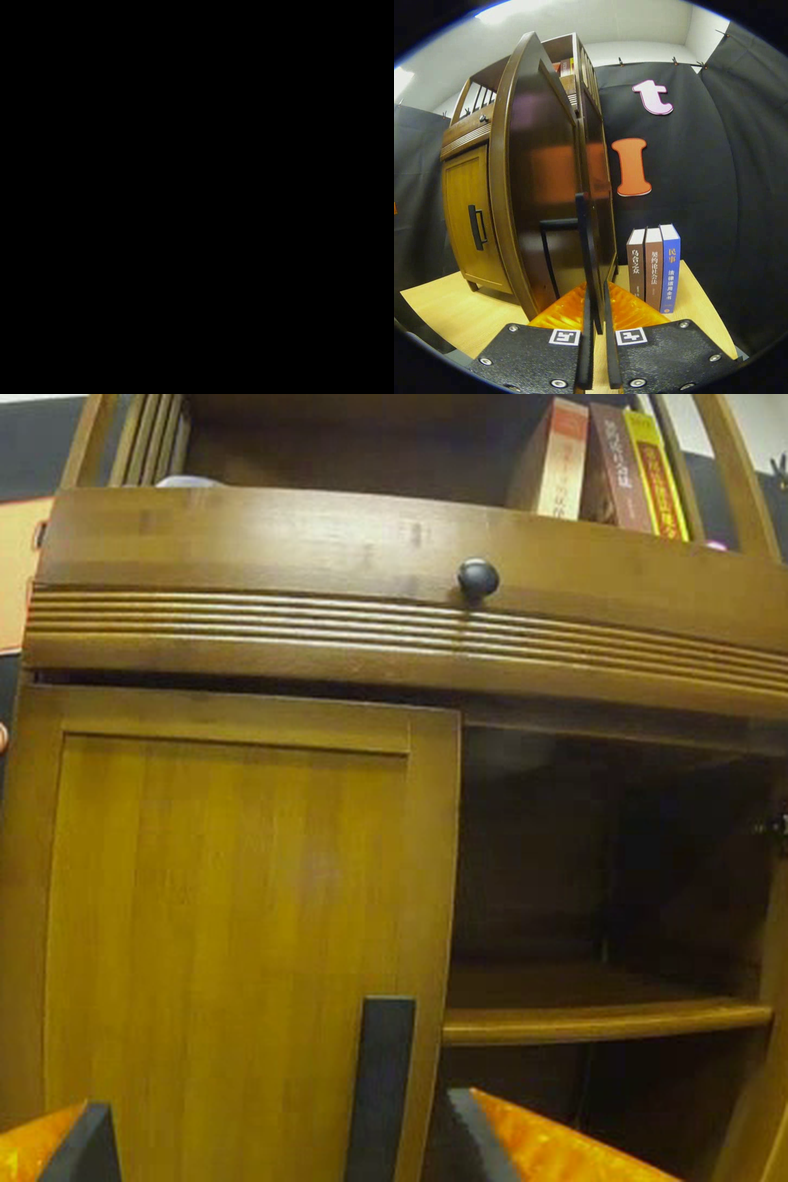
estimated 3D distance, the point at (486, 664) to the shoe cabinet at (408, 609): 6.4 cm
sensor-to-inner shelf at (591, 1007) distance: 50.3 cm
the shoe cabinet at (408, 609)/the point at (562, 941) closer to camera: the shoe cabinet at (408, 609)
line length the inner shelf at (591, 1007) to the point at (620, 799): 38.4 cm
the point at (758, 779) to the point at (785, 1070) straight line: 26.3 cm
